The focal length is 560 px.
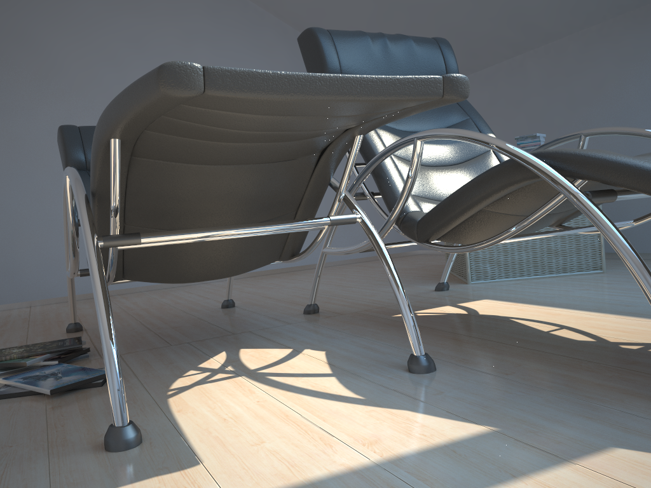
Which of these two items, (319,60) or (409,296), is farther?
(409,296)

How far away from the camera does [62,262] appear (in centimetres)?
407

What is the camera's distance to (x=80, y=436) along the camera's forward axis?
1239mm

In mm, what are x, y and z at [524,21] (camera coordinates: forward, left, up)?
(3801, -1344, 1498)

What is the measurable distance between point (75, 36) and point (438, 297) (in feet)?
10.7

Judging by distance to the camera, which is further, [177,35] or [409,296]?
[177,35]

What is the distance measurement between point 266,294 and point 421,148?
1.91m

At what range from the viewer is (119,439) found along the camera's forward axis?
1.13 m

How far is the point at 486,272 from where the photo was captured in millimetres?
3090

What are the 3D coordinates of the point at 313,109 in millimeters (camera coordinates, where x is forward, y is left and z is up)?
(1055, 22, 252)

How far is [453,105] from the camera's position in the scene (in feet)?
8.29

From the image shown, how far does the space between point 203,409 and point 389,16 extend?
12.1 feet

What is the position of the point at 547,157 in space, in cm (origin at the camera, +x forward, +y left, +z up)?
(137, -54, 21)

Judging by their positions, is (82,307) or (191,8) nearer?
(82,307)

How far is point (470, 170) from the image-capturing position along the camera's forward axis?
2.28m

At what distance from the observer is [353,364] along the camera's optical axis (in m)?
1.63

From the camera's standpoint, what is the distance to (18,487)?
1.00 m

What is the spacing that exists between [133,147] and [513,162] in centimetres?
96

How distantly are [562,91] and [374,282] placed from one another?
186 cm

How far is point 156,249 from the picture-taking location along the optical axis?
1.72 metres

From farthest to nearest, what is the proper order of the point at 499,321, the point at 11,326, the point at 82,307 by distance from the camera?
1. the point at 82,307
2. the point at 11,326
3. the point at 499,321

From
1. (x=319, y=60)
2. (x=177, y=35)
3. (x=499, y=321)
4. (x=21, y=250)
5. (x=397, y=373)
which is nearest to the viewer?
(x=397, y=373)

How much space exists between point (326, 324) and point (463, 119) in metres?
1.07
